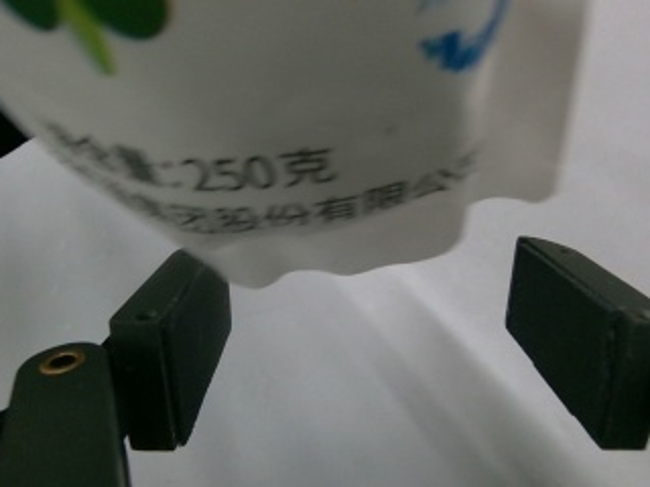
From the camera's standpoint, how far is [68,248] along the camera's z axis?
219 millimetres

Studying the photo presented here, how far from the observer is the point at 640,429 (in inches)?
2.53

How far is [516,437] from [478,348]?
0.088 feet

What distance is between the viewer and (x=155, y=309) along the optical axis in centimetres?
6.6

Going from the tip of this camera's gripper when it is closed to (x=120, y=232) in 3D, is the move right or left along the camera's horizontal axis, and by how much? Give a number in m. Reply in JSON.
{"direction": "left", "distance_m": 0.110}

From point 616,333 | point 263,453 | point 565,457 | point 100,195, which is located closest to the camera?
point 616,333

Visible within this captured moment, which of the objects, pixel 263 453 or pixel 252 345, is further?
pixel 252 345

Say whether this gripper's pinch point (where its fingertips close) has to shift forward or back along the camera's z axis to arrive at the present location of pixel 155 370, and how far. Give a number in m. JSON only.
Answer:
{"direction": "back", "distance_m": 0.048}

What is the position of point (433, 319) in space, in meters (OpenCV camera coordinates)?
(0.036, 0.025, 0.144)

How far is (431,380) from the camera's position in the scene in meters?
0.133

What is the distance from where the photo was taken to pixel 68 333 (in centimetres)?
18.5

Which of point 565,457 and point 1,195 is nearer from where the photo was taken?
point 565,457

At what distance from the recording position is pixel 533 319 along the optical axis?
8.5 centimetres

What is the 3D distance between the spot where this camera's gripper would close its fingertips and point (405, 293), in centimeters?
4.5

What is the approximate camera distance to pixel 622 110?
0.572 ft

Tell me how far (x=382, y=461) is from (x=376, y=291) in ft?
0.181

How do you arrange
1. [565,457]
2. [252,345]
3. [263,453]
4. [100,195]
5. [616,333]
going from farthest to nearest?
[100,195] → [252,345] → [263,453] → [565,457] → [616,333]

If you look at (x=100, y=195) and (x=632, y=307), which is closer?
(x=632, y=307)

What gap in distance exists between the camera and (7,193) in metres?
0.266

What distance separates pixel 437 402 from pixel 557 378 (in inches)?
2.24

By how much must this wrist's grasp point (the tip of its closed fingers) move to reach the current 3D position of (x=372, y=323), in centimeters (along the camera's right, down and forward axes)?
(0.5, 2.1, 3.7)

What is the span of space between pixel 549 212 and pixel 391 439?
96 millimetres

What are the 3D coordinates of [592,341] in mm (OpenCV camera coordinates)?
(42, 16, 69)

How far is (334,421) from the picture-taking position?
13.4 cm

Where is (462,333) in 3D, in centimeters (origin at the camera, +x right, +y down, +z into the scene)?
(4.3, 2.9, 13.9)
